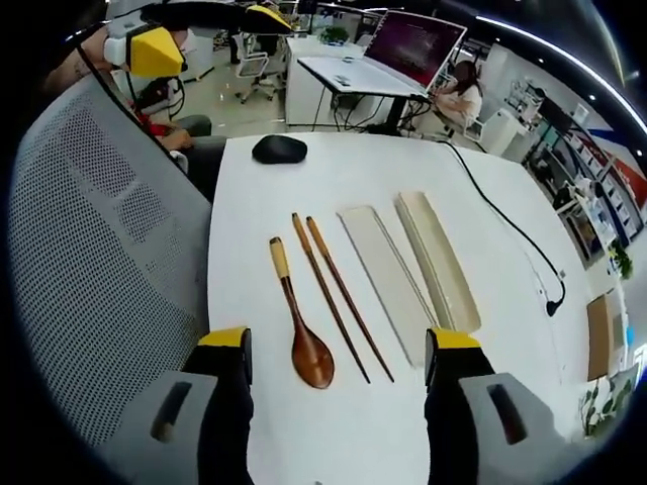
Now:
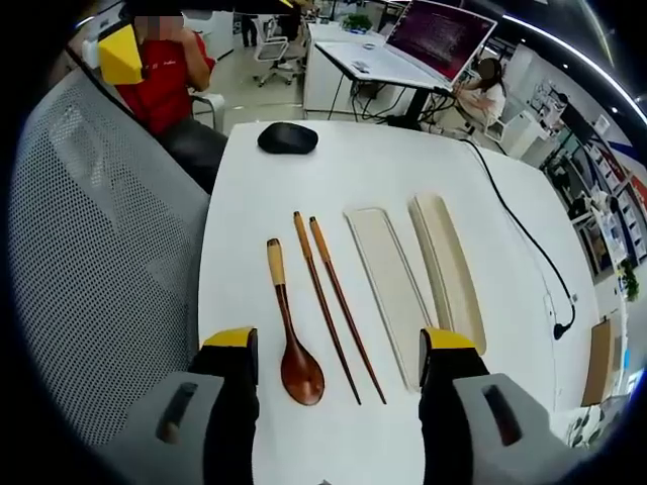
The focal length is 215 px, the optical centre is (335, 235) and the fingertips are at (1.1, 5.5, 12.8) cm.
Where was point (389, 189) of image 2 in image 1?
[375, 189]
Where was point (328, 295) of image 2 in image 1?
[330, 284]
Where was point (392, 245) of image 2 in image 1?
[383, 237]
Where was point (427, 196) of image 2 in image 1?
[410, 193]
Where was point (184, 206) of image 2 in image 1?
[188, 213]
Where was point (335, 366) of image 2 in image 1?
[342, 349]
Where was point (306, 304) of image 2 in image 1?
[311, 293]
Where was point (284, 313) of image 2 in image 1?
[291, 302]
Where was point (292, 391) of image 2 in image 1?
[304, 375]
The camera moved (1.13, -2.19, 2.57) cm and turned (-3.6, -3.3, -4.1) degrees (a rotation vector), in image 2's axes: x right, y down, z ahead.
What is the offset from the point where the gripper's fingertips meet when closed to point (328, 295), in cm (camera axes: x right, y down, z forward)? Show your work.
Same point in image 1: (330, 284)
Lens distortion: small
With the camera's turn undone = (330, 284) rotated by (3.6, 3.3, 4.1) degrees = (339, 270)
Parallax in y = 270 - 295 = -25 px
Pixels from centre = 270 - 235 = 35 px
Depth = (focal length × move down - pixels from centre × move ahead) / parallax = (215 × (-2.19) - 35 × 2.57) / (-25) = (-470.85 - 89.95) / (-25) = -560.8 / (-25) = 22.4 cm
Right of the camera ≈ -0.7 cm
Down from the camera ≈ 6.4 cm
Offset = (right, down, depth) - fingertips = (-0.7, 6.4, 22.4) - (1.1, 5.5, 12.8) = (-1.8, 0.9, 9.6) cm
Between the fingers? no
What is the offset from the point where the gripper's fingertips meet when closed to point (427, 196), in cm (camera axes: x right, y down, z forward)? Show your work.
Same point in image 1: (410, 193)
Lens distortion: small
With the camera's turn undone = (410, 193) rotated by (3.6, 3.3, 4.1) degrees = (429, 184)
Parallax in y = 184 - 196 = -12 px
Pixels from centre = 184 - 235 = -51 px
Depth = (focal length × move down - pixels from centre × move ahead) / parallax = (215 × (-2.19) - (-51) × 2.57) / (-12) = (-470.85 - (-131.07)) / (-12) = -339.78 / (-12) = 28.3 cm
Right of the camera ≈ 13.1 cm
Down from the camera ≈ -5.5 cm
Offset = (right, down, depth) - fingertips = (13.1, -5.5, 28.3) - (1.1, 5.5, 12.8) = (12.0, -11.0, 15.5) cm
Between the fingers? no
